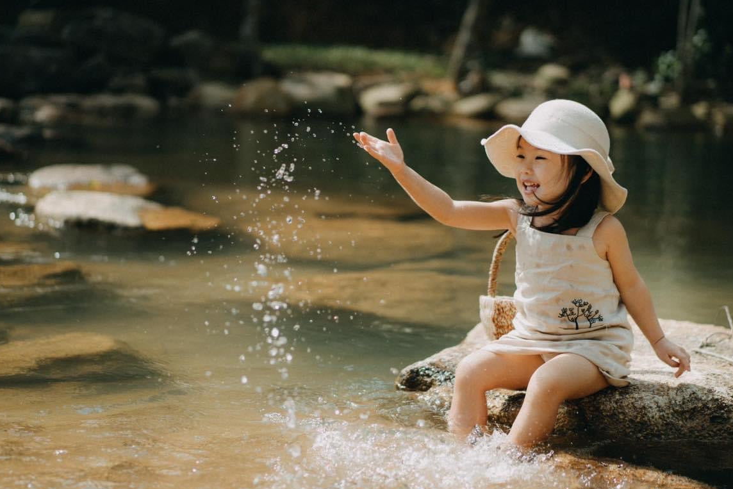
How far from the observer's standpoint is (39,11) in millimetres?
21833

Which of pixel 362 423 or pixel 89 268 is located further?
pixel 89 268

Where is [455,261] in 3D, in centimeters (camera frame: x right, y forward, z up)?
(63, 635, -12)

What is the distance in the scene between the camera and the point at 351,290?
5.41 meters

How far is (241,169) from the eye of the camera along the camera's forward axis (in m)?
10.4

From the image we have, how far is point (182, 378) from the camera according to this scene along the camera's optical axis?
12.7 ft

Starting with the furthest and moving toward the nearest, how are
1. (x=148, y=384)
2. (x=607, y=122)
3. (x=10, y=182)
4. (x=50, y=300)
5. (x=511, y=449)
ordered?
1. (x=607, y=122)
2. (x=10, y=182)
3. (x=50, y=300)
4. (x=148, y=384)
5. (x=511, y=449)

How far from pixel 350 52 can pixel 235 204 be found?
14106 mm

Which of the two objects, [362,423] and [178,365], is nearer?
[362,423]

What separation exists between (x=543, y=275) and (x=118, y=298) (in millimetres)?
2776

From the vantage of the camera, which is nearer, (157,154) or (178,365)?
(178,365)

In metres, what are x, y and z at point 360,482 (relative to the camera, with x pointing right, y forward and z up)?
(-0.02, 2.77, -0.73)

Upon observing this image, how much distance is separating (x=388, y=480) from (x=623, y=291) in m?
1.09

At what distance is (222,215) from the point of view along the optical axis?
7.57 m

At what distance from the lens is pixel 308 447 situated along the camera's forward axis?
3.07m

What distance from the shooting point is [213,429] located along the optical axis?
3.25m

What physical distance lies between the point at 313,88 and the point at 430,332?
461 inches

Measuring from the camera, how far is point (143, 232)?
22.1 ft

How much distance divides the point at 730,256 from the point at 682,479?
4.38m

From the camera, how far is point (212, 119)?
15.3 m

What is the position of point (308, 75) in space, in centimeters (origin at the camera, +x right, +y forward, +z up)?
(-112, 1743, 325)

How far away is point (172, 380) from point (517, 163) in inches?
67.3

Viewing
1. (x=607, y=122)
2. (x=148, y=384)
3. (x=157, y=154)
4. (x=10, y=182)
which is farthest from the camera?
(x=607, y=122)
